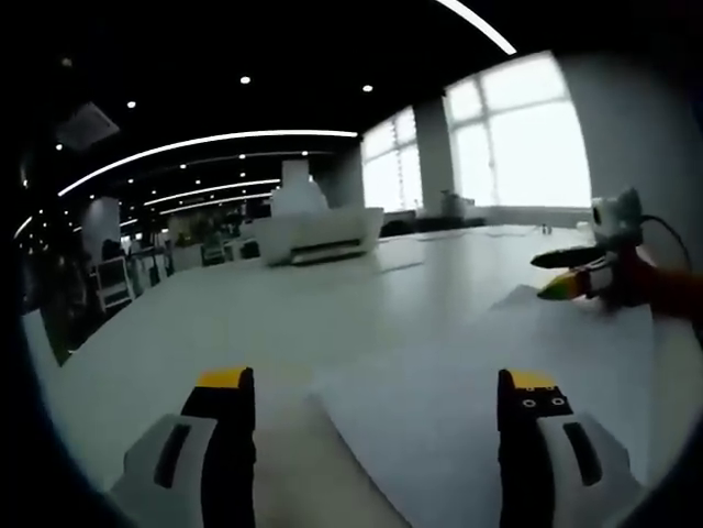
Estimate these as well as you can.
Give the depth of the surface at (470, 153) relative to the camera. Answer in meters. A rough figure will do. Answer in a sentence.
The distance between the lens and the surface at (470, 153) is 2.46 meters.
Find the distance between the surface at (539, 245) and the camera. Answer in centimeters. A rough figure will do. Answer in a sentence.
Relative to the camera, the surface at (539, 245) sits at a depth of 66 centimeters.
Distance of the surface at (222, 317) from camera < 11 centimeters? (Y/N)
N
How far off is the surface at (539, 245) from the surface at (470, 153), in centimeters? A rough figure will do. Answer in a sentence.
The direct distance between the surface at (470, 153) and the surface at (539, 245) works out to 232 centimeters.
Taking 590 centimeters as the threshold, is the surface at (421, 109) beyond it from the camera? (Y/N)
N
